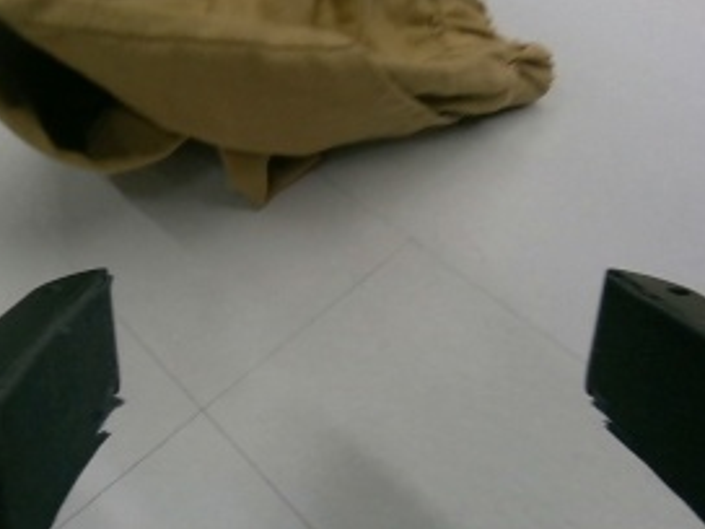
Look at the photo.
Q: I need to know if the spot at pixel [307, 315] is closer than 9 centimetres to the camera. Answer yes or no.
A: No.
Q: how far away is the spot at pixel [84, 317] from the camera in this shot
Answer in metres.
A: I'd estimate 0.077 metres.
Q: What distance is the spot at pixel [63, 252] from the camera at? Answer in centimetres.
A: The spot at pixel [63, 252] sits about 18.3 centimetres away.
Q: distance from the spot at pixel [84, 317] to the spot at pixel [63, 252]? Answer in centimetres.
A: I'd say 12.3 centimetres.
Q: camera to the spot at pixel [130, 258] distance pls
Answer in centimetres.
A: Approximately 18.5 centimetres.
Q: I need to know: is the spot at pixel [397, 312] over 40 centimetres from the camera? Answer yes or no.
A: No.
